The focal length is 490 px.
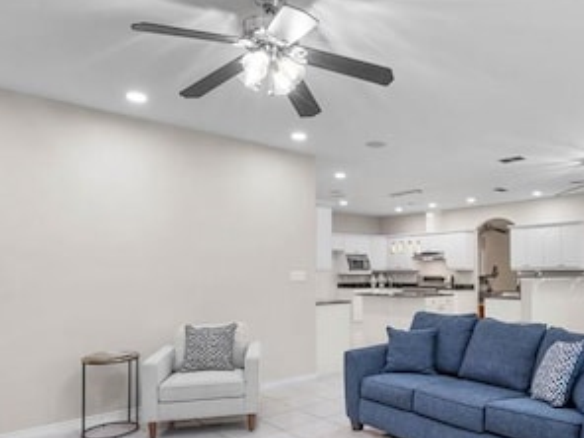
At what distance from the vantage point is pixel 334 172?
6945mm

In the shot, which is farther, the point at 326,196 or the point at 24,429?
the point at 326,196

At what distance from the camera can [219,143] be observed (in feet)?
17.8

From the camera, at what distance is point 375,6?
9.19 feet

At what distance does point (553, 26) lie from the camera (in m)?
2.79

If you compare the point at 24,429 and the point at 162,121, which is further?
the point at 162,121

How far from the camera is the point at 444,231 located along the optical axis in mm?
10051

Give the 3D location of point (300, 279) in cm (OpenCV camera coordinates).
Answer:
(16, 71, 571)

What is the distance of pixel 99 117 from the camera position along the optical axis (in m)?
4.84

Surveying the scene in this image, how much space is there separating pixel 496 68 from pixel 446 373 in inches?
89.8

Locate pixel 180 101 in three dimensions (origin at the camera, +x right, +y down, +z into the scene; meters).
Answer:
(-0.84, -0.93, 4.54)

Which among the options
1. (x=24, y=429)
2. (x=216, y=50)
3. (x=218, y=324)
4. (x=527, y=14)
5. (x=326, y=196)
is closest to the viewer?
(x=527, y=14)

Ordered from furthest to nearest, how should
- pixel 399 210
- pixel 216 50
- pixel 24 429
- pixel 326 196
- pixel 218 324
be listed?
pixel 399 210
pixel 326 196
pixel 218 324
pixel 24 429
pixel 216 50

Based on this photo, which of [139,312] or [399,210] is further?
[399,210]

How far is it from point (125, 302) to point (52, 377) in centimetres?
80

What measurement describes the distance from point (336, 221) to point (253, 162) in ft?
19.0

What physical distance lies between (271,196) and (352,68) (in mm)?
3161

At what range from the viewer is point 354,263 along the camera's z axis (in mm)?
10435

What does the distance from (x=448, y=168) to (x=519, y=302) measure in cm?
263

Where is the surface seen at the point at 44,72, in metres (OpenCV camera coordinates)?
(-1.65, -0.98, 4.09)

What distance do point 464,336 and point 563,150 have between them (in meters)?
2.94

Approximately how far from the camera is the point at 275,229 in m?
5.62

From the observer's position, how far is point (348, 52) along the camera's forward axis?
11.0ft
